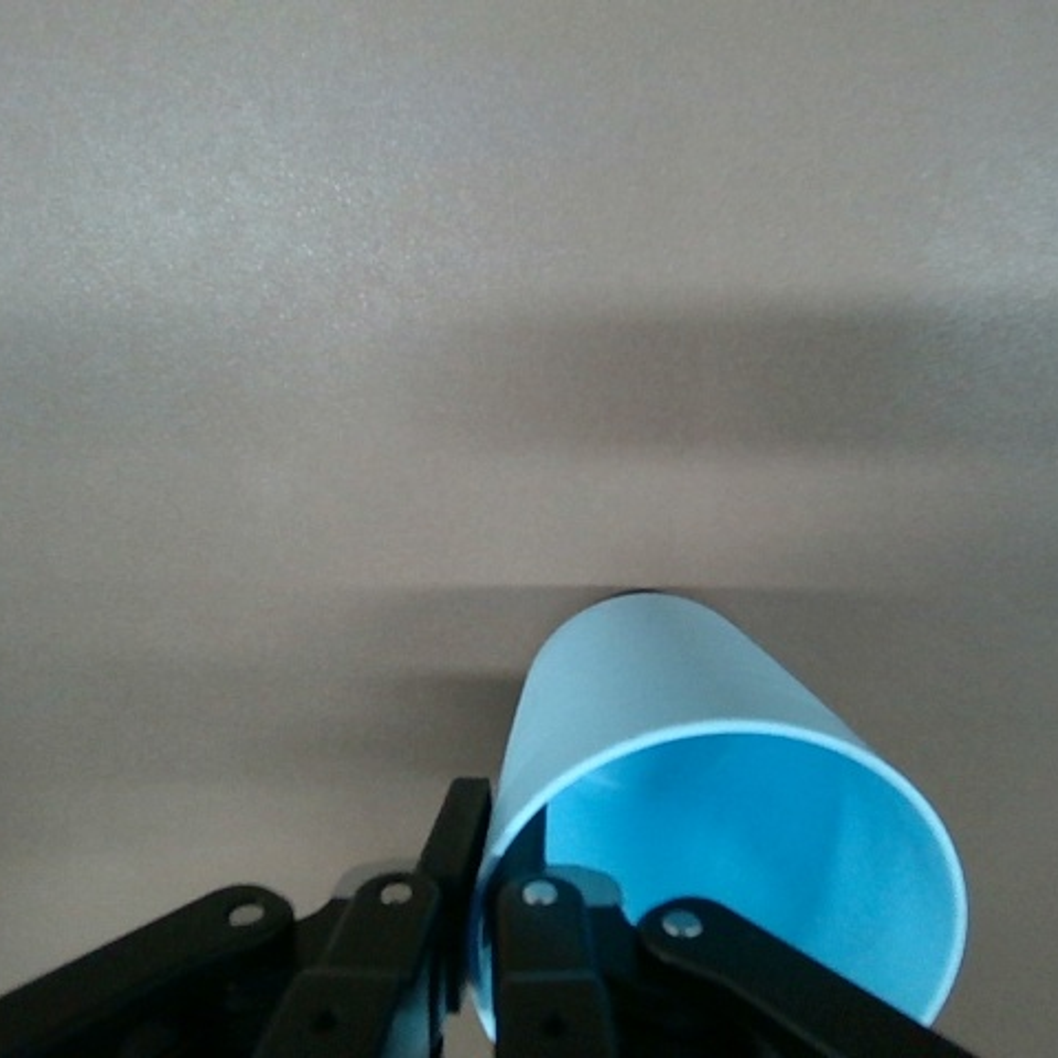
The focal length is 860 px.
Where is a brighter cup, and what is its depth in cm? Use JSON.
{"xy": [688, 772], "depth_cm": 20.8}
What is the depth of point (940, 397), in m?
0.186
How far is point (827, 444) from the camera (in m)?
0.189
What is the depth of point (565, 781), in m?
0.121
